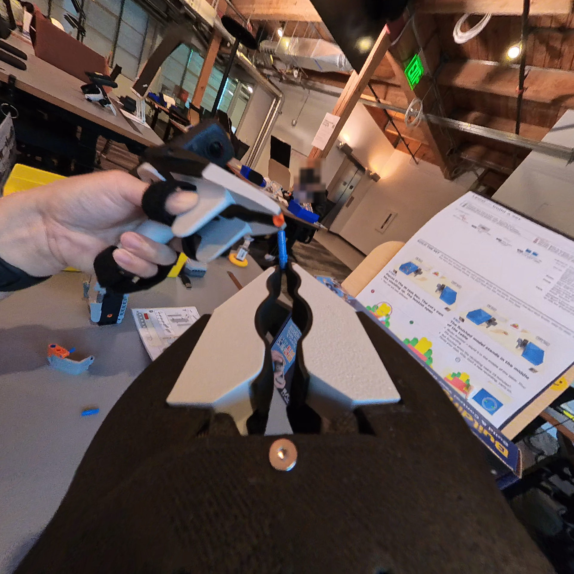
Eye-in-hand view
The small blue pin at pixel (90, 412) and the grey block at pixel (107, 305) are 15.5 cm apart.
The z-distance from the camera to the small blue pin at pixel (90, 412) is 28.4 cm.
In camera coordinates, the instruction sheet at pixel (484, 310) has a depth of 38.9 cm.
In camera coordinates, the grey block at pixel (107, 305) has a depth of 37.3 cm.
